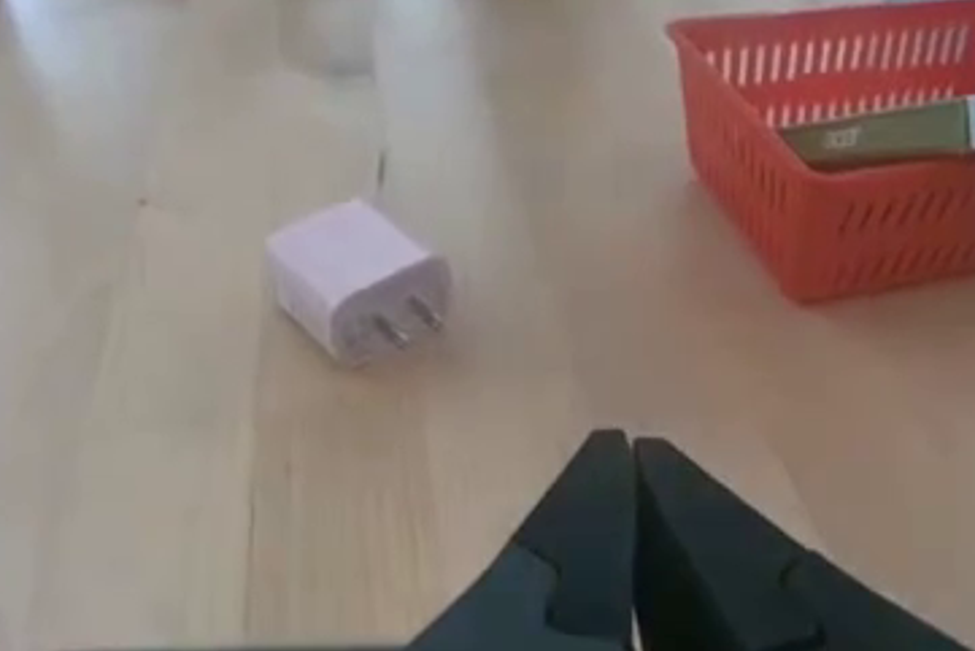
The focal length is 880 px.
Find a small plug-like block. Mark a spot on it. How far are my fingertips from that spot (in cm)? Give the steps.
Where the fingertips would meet: pixel (651, 491), depth ≈ 10.9 cm
Small plug-like block: pixel (360, 284), depth ≈ 24.6 cm
Ahead = object depth - fingertip depth = 24.6 - 10.9 = 13.7 cm
Right of the fingertips ≈ -6.8 cm
Down from the fingertips ≈ -3.5 cm
Straight-line distance = √(ahead² + right² + down²) = √(13.7² + (-6.8)² + (-3.5)²) = 15.7 cm
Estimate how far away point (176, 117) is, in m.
0.37
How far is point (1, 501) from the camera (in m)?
0.22
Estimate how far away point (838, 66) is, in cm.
34.3
